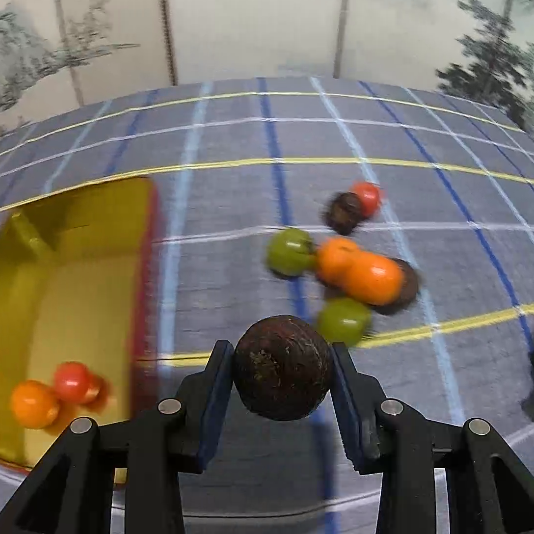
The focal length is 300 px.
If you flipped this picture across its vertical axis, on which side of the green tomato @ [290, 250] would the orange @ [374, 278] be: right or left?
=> Left
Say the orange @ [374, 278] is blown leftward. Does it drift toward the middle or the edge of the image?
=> The middle
